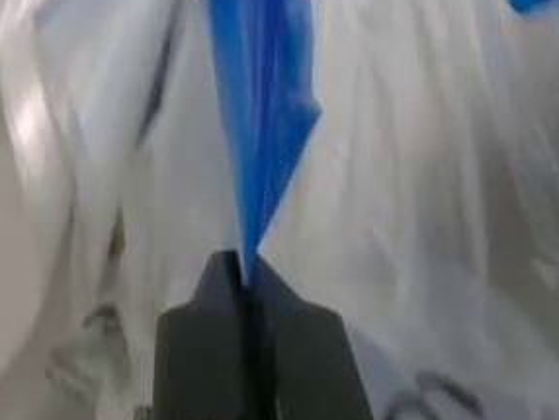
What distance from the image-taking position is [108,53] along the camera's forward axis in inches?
10.97

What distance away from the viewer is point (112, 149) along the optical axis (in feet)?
0.90

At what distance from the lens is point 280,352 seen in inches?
4.21

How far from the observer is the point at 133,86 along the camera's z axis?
28.2 cm

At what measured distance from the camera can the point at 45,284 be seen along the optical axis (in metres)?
0.29

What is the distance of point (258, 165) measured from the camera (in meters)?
0.14
